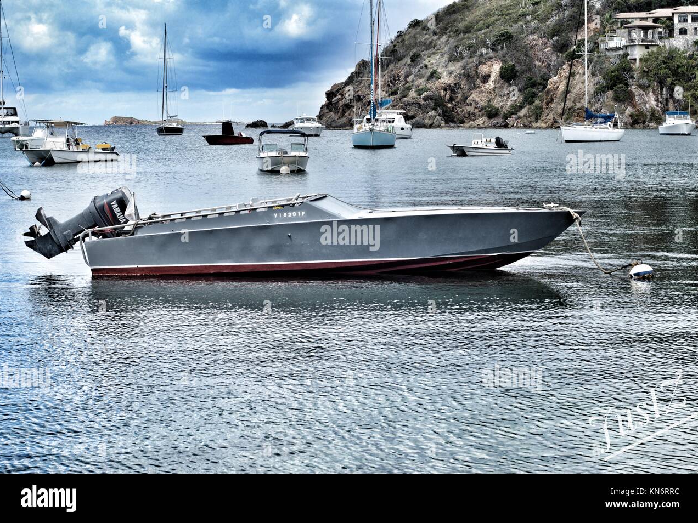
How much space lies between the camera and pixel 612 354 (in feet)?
34.4

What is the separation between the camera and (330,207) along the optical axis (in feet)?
51.6

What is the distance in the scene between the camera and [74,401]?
924 centimetres

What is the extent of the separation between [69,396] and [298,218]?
726cm

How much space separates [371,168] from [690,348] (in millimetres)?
50055

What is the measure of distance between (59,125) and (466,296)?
202 ft

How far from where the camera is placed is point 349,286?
50.5ft

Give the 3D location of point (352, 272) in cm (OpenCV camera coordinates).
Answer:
(6, 24, 1645)

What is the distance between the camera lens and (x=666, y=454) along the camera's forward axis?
7.44m

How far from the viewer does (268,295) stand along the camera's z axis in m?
14.9

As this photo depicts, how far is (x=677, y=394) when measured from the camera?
29.2ft

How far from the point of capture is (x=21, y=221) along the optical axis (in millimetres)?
28736

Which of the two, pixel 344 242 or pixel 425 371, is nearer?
pixel 425 371

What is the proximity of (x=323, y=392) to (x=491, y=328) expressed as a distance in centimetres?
377

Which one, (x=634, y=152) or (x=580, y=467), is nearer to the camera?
(x=580, y=467)

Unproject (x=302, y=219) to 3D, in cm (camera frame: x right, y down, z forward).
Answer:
(-96, -86, 1581)

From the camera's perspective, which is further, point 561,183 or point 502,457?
point 561,183

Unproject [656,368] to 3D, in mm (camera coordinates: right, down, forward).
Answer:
(3900, 1360, 9784)

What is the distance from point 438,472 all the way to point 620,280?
31.4 feet

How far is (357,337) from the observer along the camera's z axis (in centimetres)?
1160

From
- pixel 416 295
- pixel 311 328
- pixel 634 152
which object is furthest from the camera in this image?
pixel 634 152

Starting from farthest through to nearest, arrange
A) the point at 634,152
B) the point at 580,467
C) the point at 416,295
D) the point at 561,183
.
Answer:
the point at 634,152
the point at 561,183
the point at 416,295
the point at 580,467

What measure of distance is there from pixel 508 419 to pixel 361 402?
1.69 metres
